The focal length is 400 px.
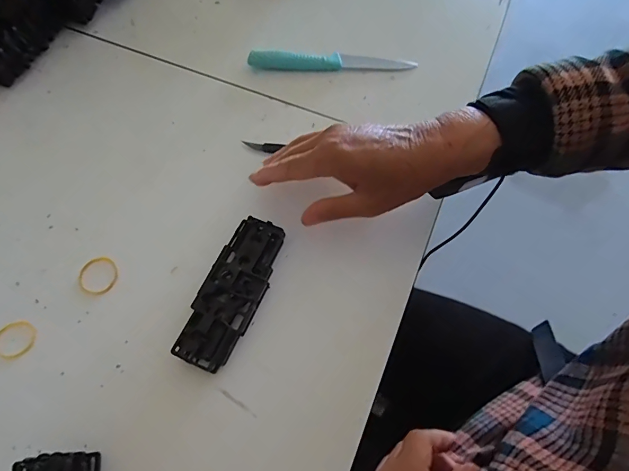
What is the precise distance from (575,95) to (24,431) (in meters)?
0.442

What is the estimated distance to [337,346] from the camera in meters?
0.412

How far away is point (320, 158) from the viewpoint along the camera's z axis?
28.7 cm

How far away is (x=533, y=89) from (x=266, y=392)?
1.077 ft

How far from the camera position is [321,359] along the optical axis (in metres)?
0.404

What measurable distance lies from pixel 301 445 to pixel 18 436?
0.215 metres

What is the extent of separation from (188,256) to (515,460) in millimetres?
317

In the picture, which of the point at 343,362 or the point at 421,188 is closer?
the point at 421,188

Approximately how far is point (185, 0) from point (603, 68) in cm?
45.7

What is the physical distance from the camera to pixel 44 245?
0.348 meters

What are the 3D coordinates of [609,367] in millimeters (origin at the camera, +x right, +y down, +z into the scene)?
(218, 97, 300)

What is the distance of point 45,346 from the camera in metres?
0.310

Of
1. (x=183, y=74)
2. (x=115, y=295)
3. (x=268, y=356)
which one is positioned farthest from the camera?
(x=183, y=74)

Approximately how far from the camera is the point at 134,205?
1.264 feet

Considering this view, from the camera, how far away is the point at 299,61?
1.451ft

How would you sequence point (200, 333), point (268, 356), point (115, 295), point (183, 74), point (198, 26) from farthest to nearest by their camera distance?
point (198, 26) > point (183, 74) > point (268, 356) > point (115, 295) > point (200, 333)

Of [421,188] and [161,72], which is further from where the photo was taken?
[161,72]

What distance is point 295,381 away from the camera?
38.7 cm

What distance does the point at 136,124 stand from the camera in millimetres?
410

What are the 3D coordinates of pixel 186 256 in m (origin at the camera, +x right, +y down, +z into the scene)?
(-0.126, 0.021, 0.396)

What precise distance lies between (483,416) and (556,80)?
301mm

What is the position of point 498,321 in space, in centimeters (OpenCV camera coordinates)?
(25.3, 11.8, 55.6)
